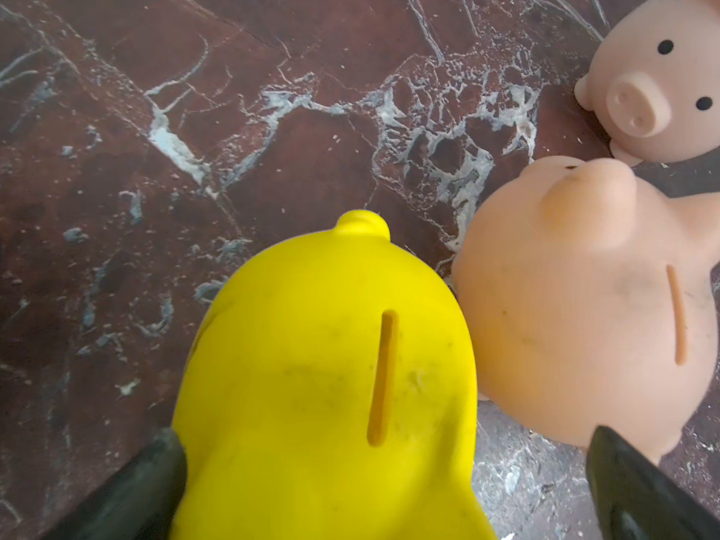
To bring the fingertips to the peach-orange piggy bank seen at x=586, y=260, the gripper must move 2.9 inches right, 0.3 inches up and 2.5 inches forward.
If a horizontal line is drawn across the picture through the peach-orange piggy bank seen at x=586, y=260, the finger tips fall below it.
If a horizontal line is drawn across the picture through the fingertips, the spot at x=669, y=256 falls above it.
